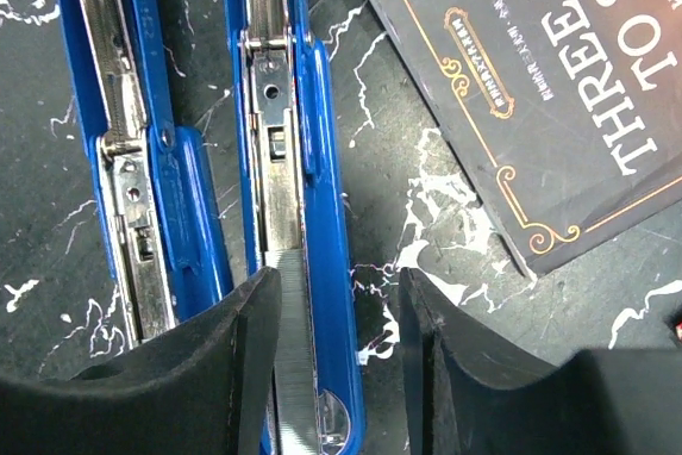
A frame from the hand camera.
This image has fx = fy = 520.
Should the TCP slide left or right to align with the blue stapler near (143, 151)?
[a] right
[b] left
b
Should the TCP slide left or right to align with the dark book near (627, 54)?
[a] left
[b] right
b
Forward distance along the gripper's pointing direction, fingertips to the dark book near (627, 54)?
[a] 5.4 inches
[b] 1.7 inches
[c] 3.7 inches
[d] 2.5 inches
d
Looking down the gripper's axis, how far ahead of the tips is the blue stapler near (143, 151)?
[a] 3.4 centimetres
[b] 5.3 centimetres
a
